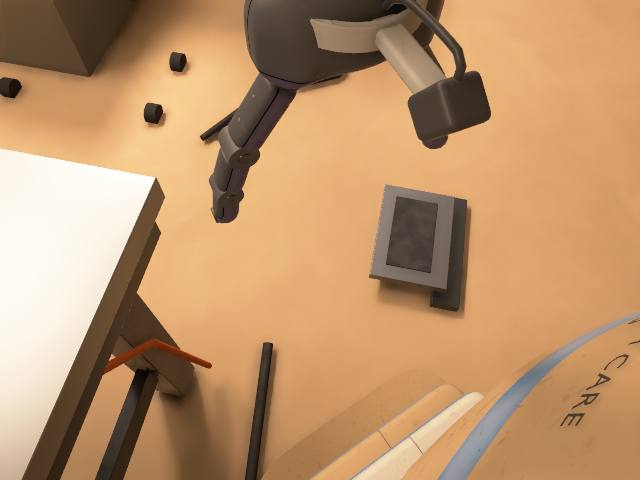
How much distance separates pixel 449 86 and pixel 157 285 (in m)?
1.420

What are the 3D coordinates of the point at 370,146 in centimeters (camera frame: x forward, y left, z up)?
(174.0, -17.6, 32.6)

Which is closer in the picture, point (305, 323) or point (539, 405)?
point (539, 405)

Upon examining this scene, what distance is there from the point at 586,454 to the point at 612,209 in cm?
170.4

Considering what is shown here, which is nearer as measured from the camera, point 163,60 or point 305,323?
point 305,323

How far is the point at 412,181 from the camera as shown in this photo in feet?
5.492

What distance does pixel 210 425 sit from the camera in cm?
129.1

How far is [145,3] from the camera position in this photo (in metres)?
2.067

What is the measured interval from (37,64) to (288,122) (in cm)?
96.9

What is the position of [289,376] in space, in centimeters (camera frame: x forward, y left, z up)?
(135.6, 8.3, -37.0)

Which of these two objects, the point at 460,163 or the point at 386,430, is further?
the point at 460,163

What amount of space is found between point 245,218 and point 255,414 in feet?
1.987

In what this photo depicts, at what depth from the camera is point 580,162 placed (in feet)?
5.677

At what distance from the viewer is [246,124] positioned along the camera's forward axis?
0.801ft

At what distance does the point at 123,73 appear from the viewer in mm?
1875

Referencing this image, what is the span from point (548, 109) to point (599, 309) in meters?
0.781

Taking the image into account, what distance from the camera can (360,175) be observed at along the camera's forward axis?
5.512 ft

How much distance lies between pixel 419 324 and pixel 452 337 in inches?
3.86

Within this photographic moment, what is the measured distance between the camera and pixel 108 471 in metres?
1.000

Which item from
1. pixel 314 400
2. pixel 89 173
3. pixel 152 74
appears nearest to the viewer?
pixel 89 173

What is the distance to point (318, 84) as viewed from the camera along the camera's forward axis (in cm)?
187.4

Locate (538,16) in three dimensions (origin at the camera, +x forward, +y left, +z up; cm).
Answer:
(209.2, -91.4, 93.5)

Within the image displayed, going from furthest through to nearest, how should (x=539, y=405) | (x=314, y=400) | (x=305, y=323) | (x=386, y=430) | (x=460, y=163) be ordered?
(x=460, y=163) > (x=305, y=323) > (x=314, y=400) > (x=386, y=430) > (x=539, y=405)
